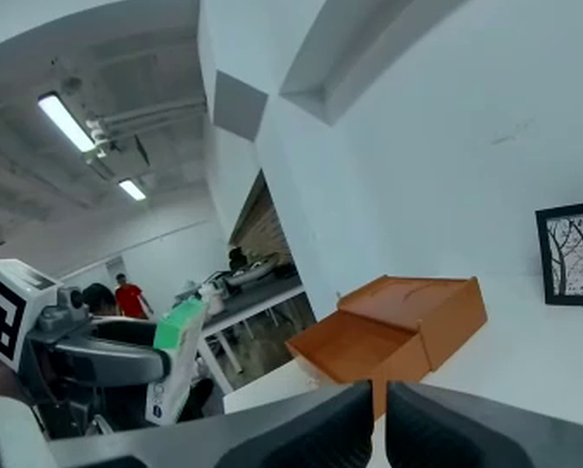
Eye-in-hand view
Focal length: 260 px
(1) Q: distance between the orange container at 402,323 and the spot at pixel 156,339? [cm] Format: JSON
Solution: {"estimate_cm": 29.5}
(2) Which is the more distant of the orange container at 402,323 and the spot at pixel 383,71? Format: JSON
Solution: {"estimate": "spot at pixel 383,71"}
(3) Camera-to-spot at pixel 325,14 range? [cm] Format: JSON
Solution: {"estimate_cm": 57.6}
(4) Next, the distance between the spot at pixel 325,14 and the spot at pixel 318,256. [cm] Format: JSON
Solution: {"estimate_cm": 74.9}
